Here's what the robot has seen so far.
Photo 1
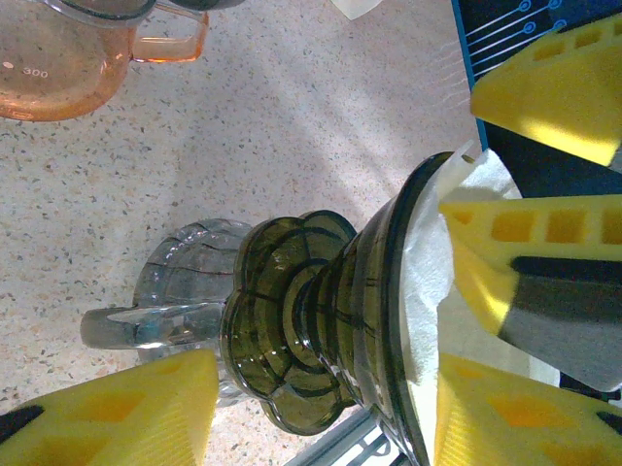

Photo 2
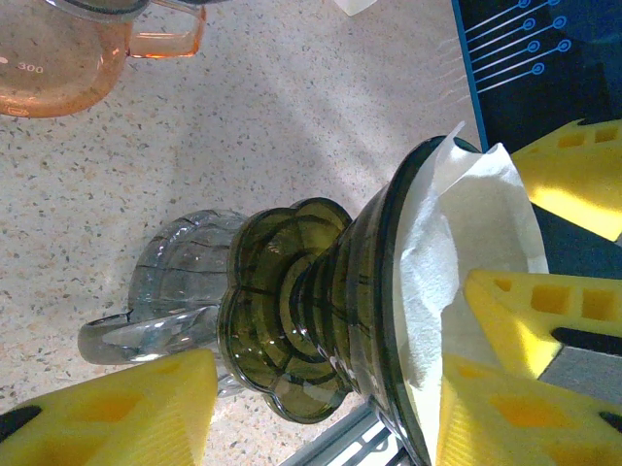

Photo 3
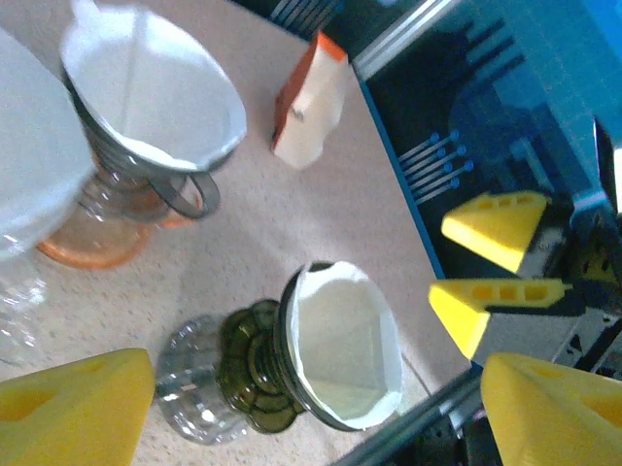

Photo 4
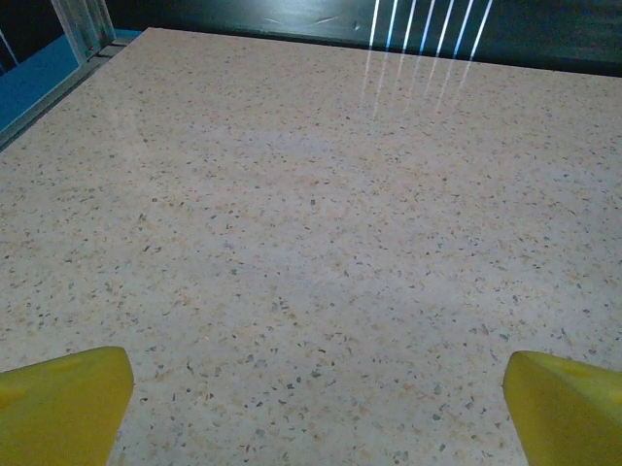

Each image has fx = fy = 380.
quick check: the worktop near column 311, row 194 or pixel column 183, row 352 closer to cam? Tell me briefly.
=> Looks like pixel column 183, row 352.
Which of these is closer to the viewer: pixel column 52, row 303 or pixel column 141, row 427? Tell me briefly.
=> Should be pixel column 141, row 427.
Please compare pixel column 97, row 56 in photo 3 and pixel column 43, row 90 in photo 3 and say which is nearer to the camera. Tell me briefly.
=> Going with pixel column 43, row 90 in photo 3.
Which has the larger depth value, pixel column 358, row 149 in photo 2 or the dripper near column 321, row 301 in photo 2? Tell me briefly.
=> It's pixel column 358, row 149 in photo 2.
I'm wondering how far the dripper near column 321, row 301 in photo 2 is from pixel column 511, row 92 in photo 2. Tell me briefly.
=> The distance is about 656 millimeters.
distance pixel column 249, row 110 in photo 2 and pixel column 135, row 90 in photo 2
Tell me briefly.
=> They're about 85 millimeters apart.
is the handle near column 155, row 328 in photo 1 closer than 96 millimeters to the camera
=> no
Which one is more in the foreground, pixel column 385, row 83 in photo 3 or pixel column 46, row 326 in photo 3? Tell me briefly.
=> Closer: pixel column 46, row 326 in photo 3
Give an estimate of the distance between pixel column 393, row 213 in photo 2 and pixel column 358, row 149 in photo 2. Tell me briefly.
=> The distance is about 296 millimeters.
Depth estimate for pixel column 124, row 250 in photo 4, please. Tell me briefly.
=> Maybe 209 millimeters.
